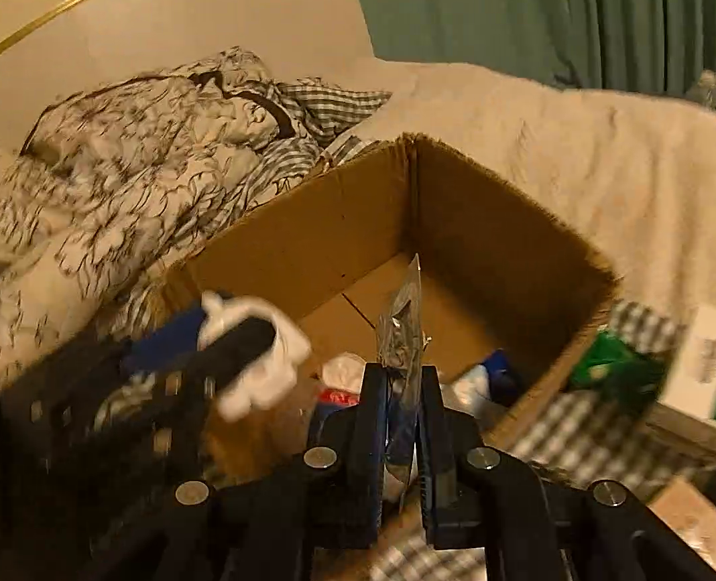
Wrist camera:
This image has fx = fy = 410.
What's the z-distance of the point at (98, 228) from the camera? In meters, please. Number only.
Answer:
0.376
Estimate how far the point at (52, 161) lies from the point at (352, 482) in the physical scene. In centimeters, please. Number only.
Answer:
51.2
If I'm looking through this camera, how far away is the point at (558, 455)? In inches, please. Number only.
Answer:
11.2
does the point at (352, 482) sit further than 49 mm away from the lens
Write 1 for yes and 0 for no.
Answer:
1
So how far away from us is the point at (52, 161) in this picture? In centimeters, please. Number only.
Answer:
37.9
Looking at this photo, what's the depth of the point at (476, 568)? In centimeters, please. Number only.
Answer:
23.9
